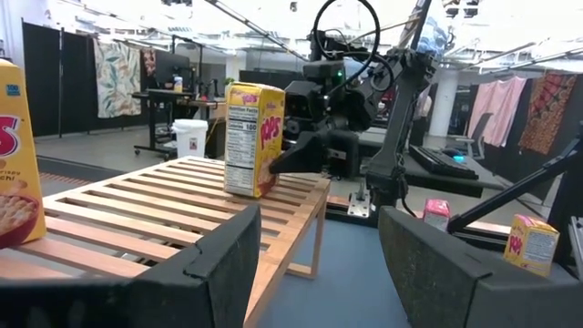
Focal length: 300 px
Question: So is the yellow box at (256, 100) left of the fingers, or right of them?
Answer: left

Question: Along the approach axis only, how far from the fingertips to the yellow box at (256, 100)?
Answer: about 21.7cm

